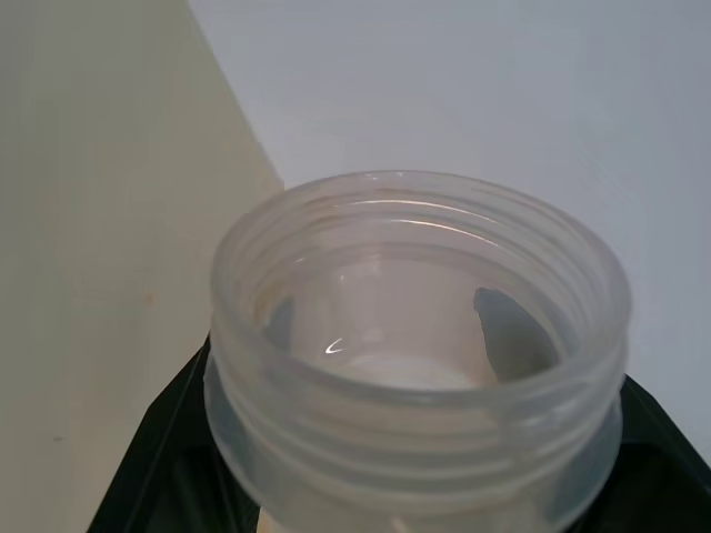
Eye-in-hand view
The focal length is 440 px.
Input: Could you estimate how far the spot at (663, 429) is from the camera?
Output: About 2.6 in.
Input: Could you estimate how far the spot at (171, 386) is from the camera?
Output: About 2.9 in.
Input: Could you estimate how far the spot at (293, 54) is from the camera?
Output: About 19.9 in.
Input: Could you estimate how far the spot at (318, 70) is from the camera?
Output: About 19.5 in.
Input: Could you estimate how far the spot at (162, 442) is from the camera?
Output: About 2.4 in.
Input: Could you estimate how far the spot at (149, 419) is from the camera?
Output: About 2.7 in.
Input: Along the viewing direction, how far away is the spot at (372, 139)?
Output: About 18.8 in.
